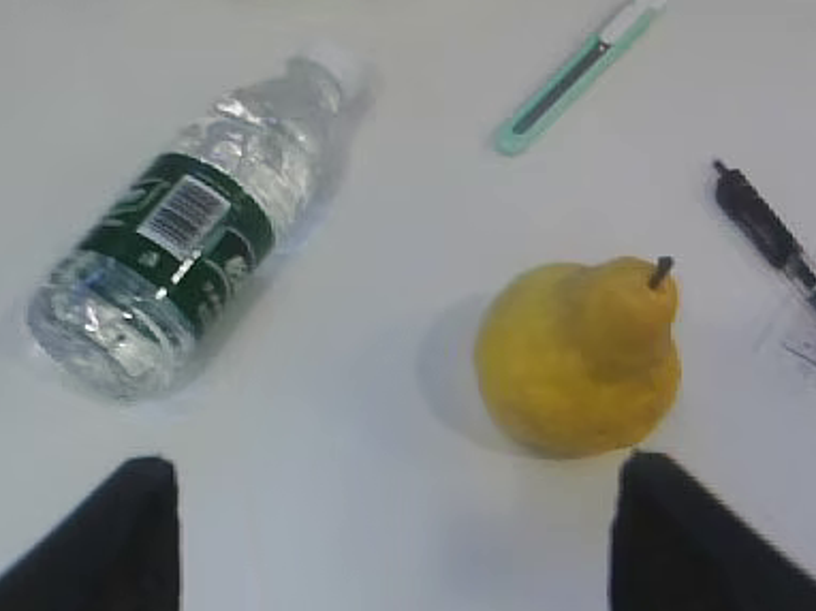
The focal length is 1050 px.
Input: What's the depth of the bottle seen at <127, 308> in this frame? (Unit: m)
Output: 0.376 m
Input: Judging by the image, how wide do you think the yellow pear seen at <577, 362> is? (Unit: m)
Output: 0.071 m
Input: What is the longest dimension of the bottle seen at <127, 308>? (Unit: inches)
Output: 7.1 in
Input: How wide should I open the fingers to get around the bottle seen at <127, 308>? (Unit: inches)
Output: 2.2 in
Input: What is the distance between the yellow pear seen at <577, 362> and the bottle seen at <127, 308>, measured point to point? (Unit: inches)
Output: 6.3 in
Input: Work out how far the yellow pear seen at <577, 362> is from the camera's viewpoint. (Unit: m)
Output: 0.359 m
